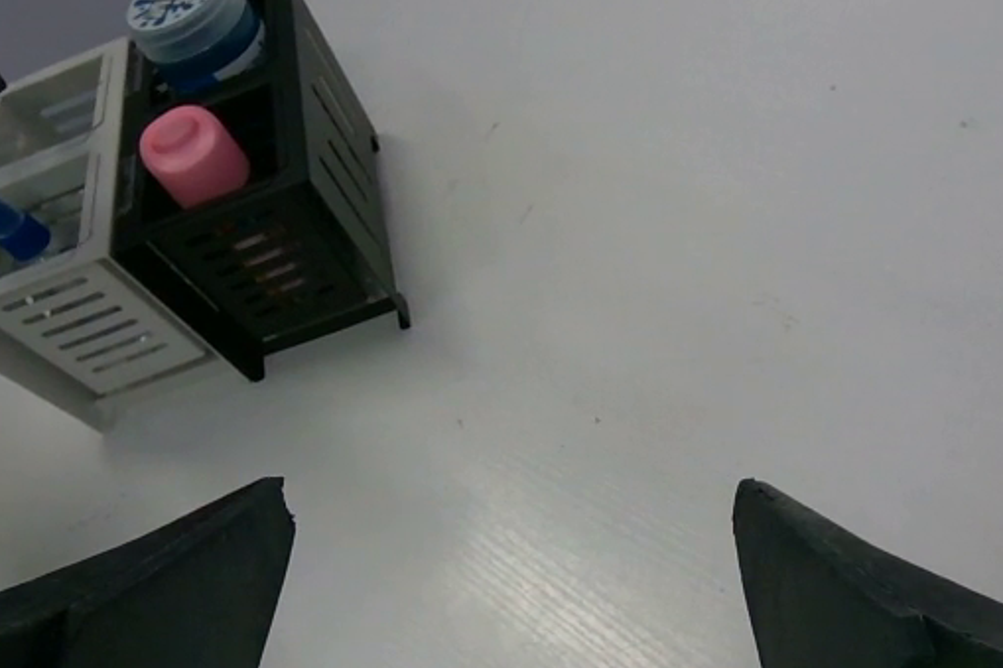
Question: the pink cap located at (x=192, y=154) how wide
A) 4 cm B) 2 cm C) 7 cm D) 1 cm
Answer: A) 4 cm

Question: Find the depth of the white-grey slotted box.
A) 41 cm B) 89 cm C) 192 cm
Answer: A) 41 cm

